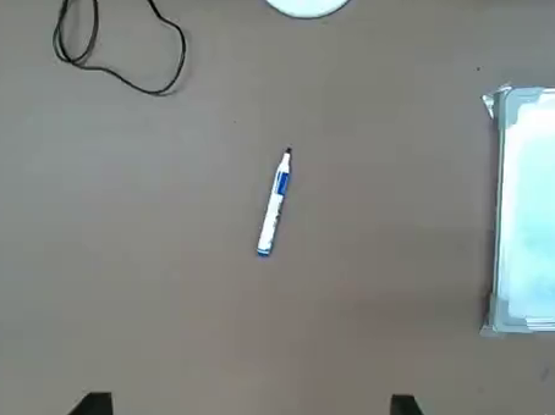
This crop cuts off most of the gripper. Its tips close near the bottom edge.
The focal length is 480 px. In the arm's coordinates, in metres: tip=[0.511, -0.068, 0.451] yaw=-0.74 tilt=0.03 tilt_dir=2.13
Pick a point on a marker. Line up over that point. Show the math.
Marker: at (284, 169)
Spot straight below the gripper: (290, 246)
Gap right in the picture: about -0.007 m
Gap up in the picture: about 0.097 m
Picture right, in the arm's axes = (cos(yaw), sin(yaw)) = (cos(-0.74), sin(-0.74)) = (0.738, -0.674)
Picture up, in the arm's axes = (-sin(yaw), cos(yaw)) = (0.674, 0.738)
Move = gap right * picture right + gap up * picture up = -0.007 * (0.738, -0.674) + 0.097 * (0.674, 0.738) = (0.060, 0.076) m
Goal = tip + move = (0.511, -0.068) + (0.060, 0.076) = (0.571, 0.008) m
Distance to move = sqrt(0.060^2 + 0.076^2) = 0.097 m
Lined up already (within 0.02 m)? 0.097 >= 0.02, so no
